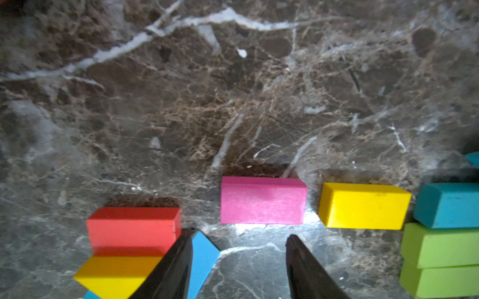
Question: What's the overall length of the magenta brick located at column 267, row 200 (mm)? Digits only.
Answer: 59

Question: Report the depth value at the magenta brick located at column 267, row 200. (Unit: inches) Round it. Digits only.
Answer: 5

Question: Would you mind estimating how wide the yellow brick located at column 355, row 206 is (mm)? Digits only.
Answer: 31

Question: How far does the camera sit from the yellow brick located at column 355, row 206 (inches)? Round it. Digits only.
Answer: 5

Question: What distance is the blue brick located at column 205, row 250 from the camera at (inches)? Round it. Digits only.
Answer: 5

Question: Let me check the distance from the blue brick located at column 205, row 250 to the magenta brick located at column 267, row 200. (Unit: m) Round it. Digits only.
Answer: 0.06

